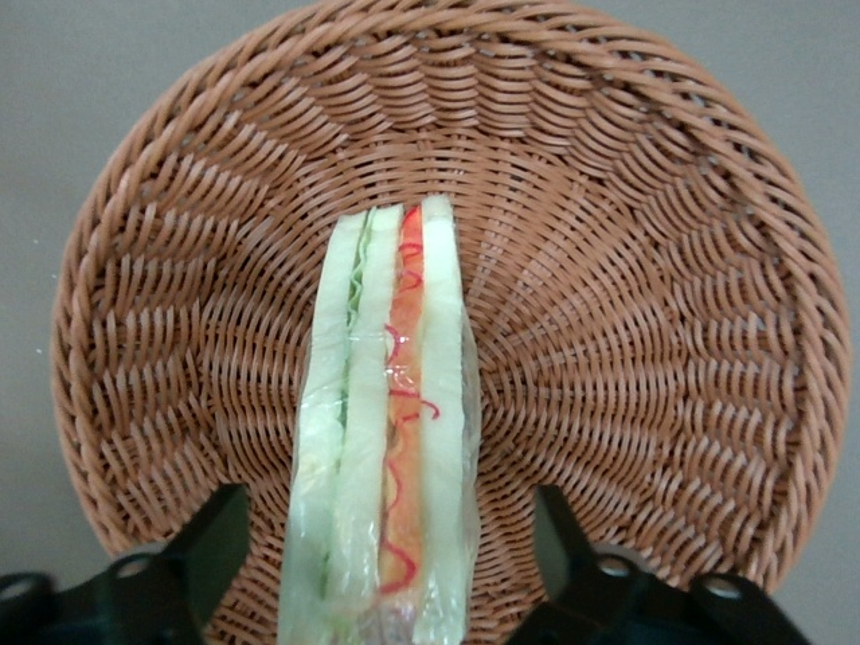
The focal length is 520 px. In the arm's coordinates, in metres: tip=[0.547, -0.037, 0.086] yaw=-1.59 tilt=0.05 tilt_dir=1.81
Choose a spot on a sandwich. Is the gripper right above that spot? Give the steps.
Sandwich: at (387, 444)
Going straight down, the gripper lands at: (394, 496)
Error right in the picture ≈ 0.001 m
Error up in the picture ≈ 0.023 m
Picture right, in the arm's axes = (cos(yaw), sin(yaw)) = (cos(-1.59), sin(-1.59)) = (-0.019, -1.000)
Picture up, in the arm's axes = (-sin(yaw), cos(yaw)) = (1.000, -0.019)
Move = error right × picture right + error up × picture up = 0.001 × (-0.019, -1.000) + 0.023 × (1.000, -0.019) = (0.023, -0.001) m
Goal = tip + move = (0.547, -0.037) + (0.023, -0.001) = (0.570, -0.038) m
Distance to move = √(0.023² + (-0.001)²) = 0.023 m
Lined up (within 0.02 m)? 0.023 ≥ 0.02, so no
